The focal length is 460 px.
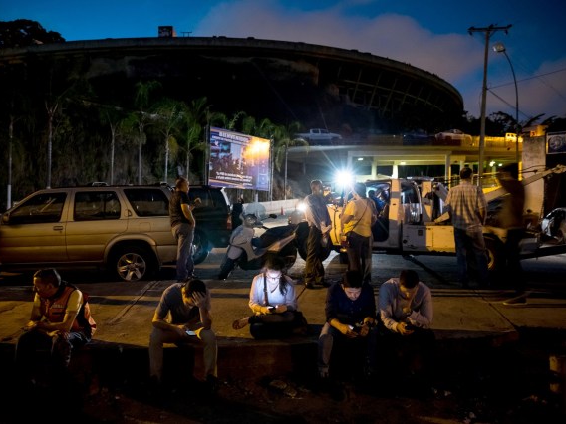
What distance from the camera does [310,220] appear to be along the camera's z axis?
8.02 meters

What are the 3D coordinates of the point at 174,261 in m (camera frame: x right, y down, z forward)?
(-2.03, 0.93, 8.69)

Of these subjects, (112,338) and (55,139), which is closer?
(112,338)

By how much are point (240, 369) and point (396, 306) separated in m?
1.81

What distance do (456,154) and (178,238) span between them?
37.1m

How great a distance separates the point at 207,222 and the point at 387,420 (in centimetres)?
785

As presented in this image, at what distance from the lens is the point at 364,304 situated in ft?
16.2

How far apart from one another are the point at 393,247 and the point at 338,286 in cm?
544

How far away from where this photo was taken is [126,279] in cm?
858

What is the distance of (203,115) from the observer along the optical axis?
2979 centimetres

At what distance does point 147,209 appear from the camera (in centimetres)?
874

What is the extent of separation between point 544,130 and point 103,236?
78.7 feet

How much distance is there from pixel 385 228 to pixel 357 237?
9.50ft

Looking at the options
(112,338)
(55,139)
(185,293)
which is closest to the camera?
(185,293)

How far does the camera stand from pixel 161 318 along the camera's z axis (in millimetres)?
4632

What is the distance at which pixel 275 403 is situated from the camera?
4.41 m

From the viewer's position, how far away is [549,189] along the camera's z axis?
24494 mm

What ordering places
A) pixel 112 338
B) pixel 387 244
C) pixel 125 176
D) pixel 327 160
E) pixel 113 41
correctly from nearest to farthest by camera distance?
pixel 112 338 < pixel 387 244 < pixel 125 176 < pixel 327 160 < pixel 113 41

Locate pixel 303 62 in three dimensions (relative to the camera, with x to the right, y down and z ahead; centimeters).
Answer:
(276, -2030, 6290)

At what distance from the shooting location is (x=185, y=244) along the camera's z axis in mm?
7797

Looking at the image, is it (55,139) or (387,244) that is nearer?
(387,244)

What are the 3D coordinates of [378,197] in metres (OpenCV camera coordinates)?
(2.29, -0.35, 11.21)
